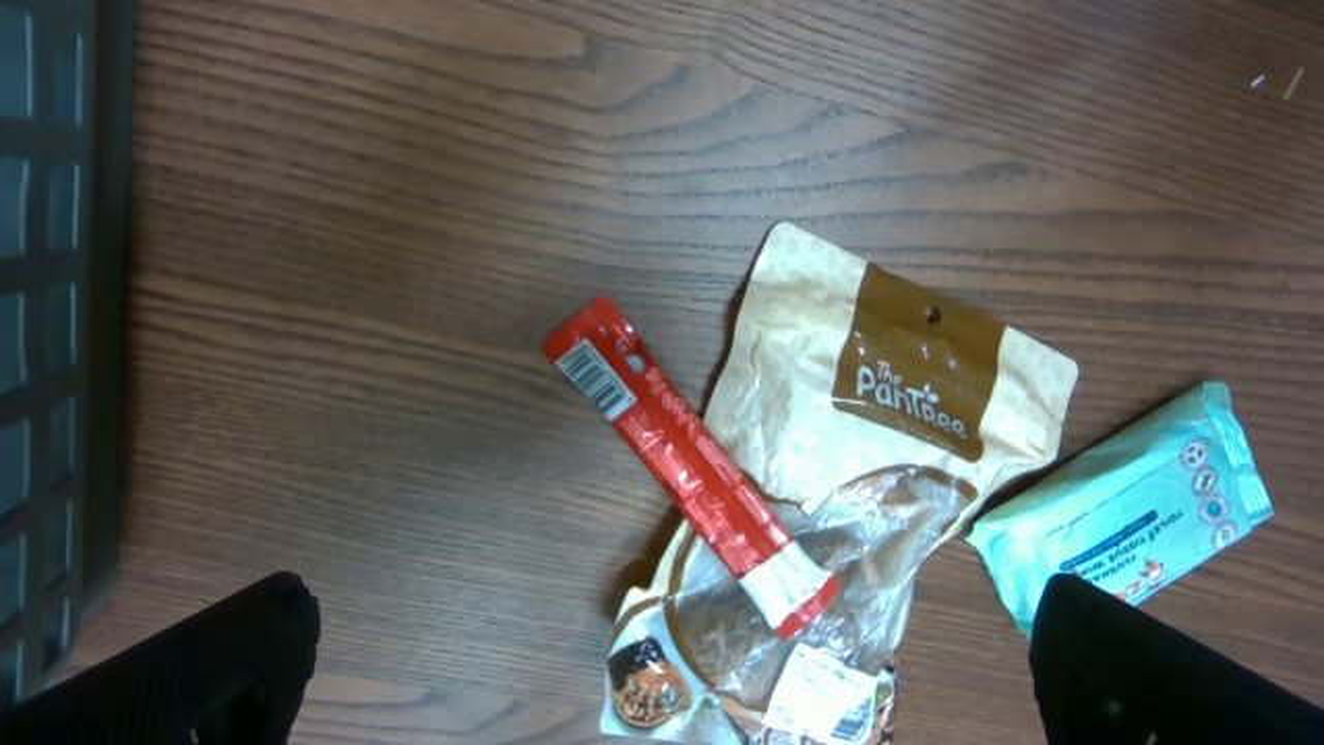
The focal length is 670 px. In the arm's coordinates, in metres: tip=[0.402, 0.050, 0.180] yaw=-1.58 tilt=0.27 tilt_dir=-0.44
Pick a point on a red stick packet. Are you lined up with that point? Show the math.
Red stick packet: pixel (594, 348)
Going straight down, the gripper lands at: (612, 367)
Offset right in the picture ≈ -0.007 m
Offset up in the picture ≈ 0.007 m
Picture right, in the arm's axes = (cos(yaw), sin(yaw)) = (cos(-1.58), sin(-1.58)) = (-0.009, -1.000)
Picture up, in the arm's axes = (-sin(yaw), cos(yaw)) = (1.000, -0.009)
Move = offset right × picture right + offset up × picture up = -0.007 × (-0.009, -1.000) + 0.007 × (1.000, -0.009) = (0.007, 0.007) m
Target = tip + move = (0.402, 0.050) + (0.007, 0.007) = (0.409, 0.057) m
Distance to move = √(0.007² + 0.007²) = 0.010 m
Lined up (within 0.02 m)? 0.010 < 0.02, so yes
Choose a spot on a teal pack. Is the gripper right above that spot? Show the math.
Teal pack: pixel (1155, 497)
Going straight down, the gripper lands at: (612, 367)
Offset right in the picture ≈ 0.239 m
Offset up in the picture ≈ -0.059 m
Picture right, in the arm's axes = (cos(yaw), sin(yaw)) = (cos(-1.58), sin(-1.58)) = (-0.009, -1.000)
Picture up, in the arm's axes = (-sin(yaw), cos(yaw)) = (1.000, -0.009)
Move = offset right × picture right + offset up × picture up = 0.239 × (-0.009, -1.000) + (-0.059) × (1.000, -0.009) = (-0.061, -0.238) m
Target = tip + move = (0.402, 0.050) + (-0.061, -0.238) = (0.341, -0.188) m
Distance to move = √((-0.061)² + (-0.238)²) = 0.246 m
Lined up (within 0.02 m)? 0.246 ≥ 0.02, so no
